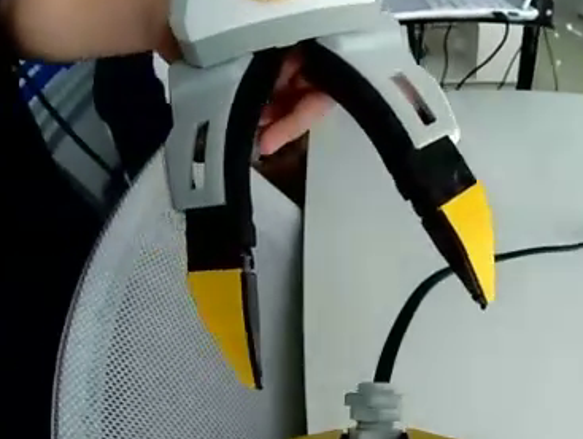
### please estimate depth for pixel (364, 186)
14.9 inches

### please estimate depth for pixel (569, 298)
8.8 inches

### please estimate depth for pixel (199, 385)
9.3 inches

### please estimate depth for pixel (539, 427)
6.6 inches

